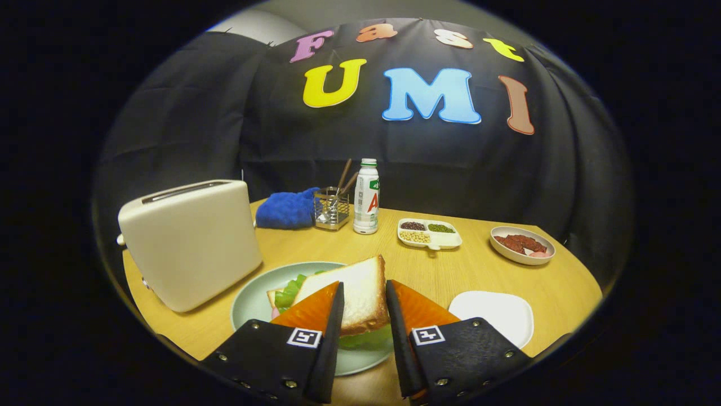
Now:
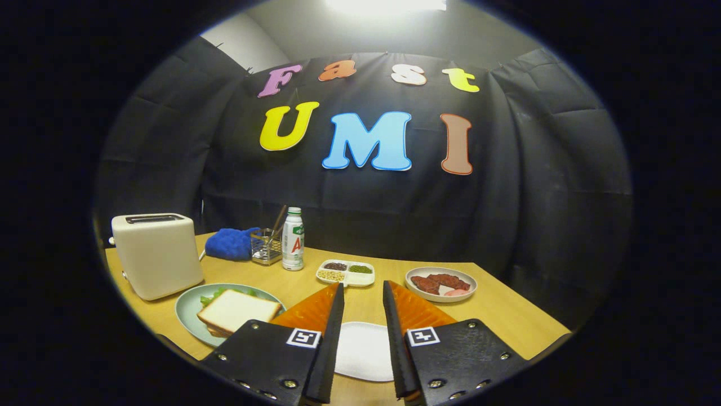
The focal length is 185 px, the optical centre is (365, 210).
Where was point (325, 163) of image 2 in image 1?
[386, 115]
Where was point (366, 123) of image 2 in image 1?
[425, 77]
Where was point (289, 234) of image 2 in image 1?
[365, 190]
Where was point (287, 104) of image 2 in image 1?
[328, 64]
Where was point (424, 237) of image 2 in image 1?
[495, 196]
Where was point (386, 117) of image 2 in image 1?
[445, 72]
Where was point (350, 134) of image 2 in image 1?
[409, 87]
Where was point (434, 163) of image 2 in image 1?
[500, 120]
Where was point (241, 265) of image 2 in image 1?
[303, 233]
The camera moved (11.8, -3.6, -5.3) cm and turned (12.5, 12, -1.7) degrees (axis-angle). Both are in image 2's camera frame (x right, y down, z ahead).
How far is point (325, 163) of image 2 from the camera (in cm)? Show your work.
Same point in image 1: (386, 115)
Lens distortion: too large to triangulate
Depth by eye ≈ 70.3 cm
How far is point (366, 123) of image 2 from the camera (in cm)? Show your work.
Same point in image 1: (425, 77)
Lens distortion: too large to triangulate
Depth by eye ≈ 68.6 cm
